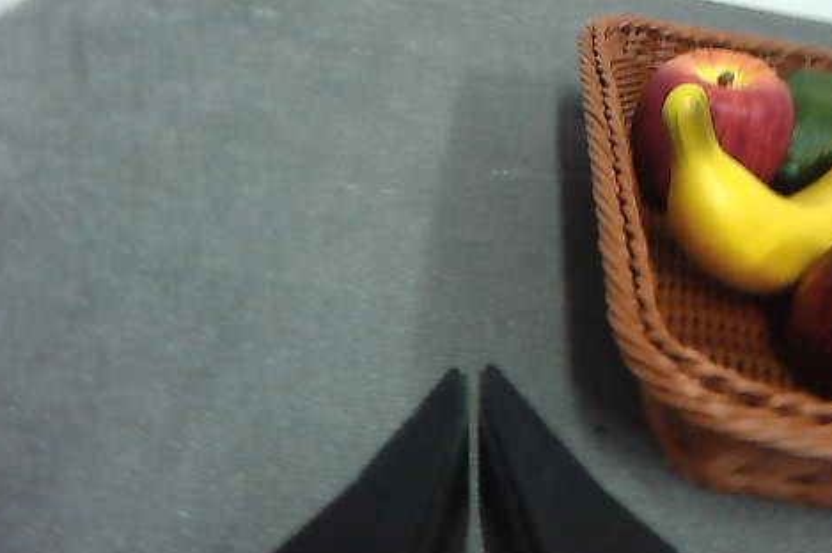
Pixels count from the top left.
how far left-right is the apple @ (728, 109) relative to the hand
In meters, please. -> The lateral shift required before the jaws line up with the apple @ (728, 109) is 0.106 meters right.
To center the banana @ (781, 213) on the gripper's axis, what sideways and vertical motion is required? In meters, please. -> The sideways and vertical offset from the gripper's axis to the banana @ (781, 213) is 0.116 meters right and 0.042 meters down.
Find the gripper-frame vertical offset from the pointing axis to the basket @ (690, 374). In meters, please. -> The up/down offset of the basket @ (690, 374) from the tool axis, in the gripper's frame, is 0.049 meters down.
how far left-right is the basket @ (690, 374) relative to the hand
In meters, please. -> The lateral shift required before the jaws line up with the basket @ (690, 374) is 0.057 meters right.
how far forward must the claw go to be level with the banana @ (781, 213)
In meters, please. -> To be level with the banana @ (781, 213), the gripper must still advance 0.181 meters.
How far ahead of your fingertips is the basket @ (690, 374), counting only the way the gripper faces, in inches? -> The approach depth from the fingertips to the basket @ (690, 374) is about 3.2 inches.
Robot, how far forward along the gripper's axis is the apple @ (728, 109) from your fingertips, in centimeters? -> Along the gripper's pointing direction, the apple @ (728, 109) lies ahead of the fingertips by 22.8 centimeters.
